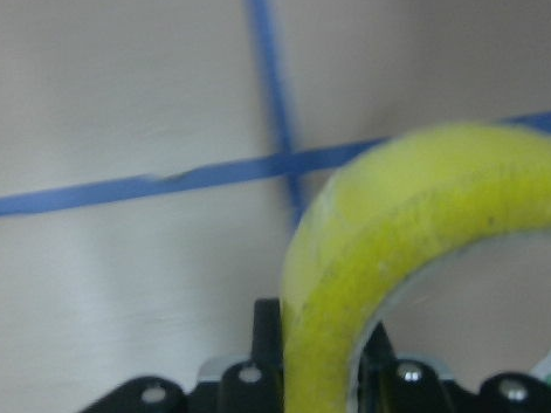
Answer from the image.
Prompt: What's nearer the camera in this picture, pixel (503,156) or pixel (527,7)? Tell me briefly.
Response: Should be pixel (503,156).

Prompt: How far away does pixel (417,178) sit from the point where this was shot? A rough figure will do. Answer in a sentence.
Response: It's about 13 cm away.

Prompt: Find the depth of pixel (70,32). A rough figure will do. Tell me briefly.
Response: Looks like 23 cm.

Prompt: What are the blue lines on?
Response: a pale, smooth surface

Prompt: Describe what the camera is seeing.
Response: A curved yellow object is close to the camera by black gripper parts, above a pale surface with crossing blue lines.

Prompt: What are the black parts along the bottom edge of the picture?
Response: They look like parts of the gripper, with metal screws in them.

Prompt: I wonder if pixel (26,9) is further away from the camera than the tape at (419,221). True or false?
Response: true

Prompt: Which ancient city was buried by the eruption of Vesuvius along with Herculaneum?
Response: Pompeii

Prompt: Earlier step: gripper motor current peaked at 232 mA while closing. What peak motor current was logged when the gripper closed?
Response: 232 mA

